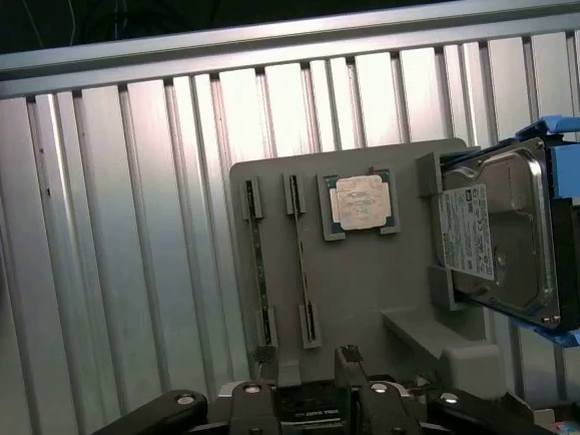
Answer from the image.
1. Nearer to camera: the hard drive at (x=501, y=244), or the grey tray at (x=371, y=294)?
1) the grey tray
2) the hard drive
2
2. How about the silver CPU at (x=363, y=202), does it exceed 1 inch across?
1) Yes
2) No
1
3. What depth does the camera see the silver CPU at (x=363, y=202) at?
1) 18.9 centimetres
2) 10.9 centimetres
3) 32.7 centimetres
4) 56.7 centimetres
3
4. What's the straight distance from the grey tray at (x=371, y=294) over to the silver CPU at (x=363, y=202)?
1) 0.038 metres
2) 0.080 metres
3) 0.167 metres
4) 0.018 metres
2
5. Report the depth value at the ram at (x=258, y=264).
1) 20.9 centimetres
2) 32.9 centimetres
2
